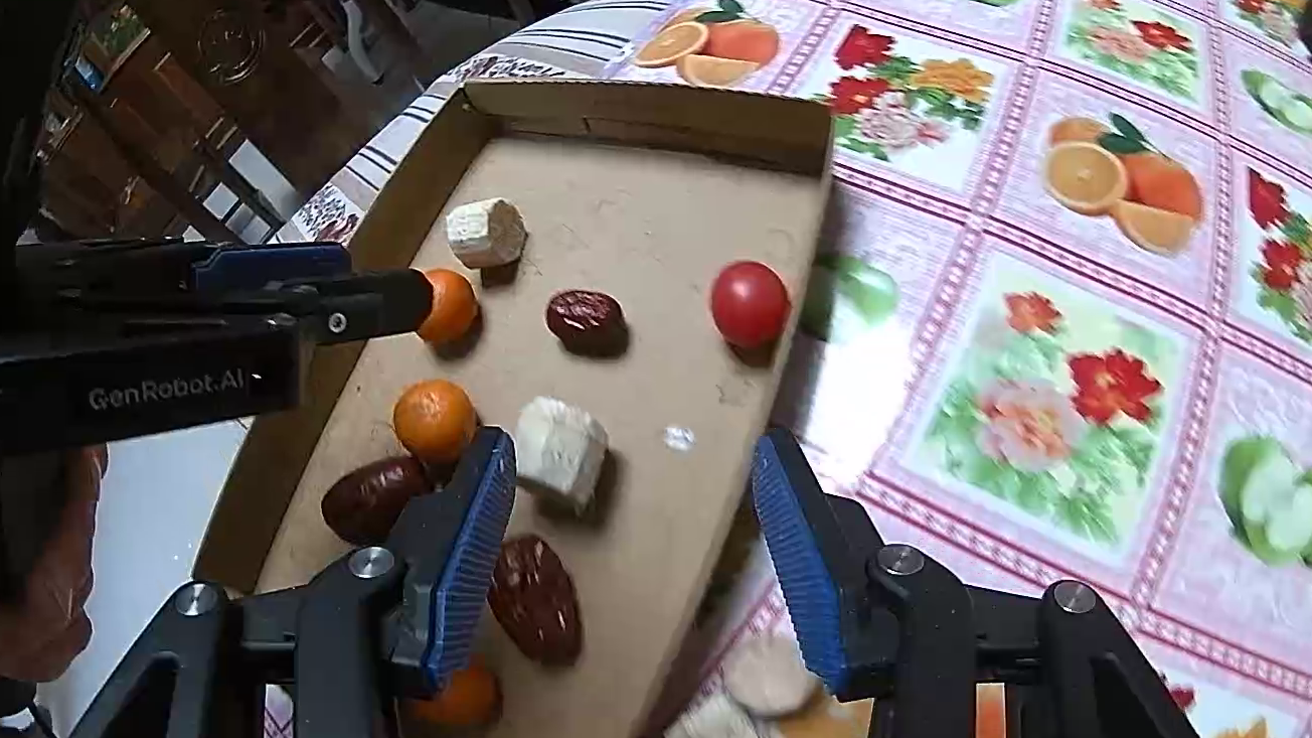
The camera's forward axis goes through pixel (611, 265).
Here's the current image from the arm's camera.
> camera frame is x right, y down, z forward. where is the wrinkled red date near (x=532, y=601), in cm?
-3.3, 10.7, 18.7
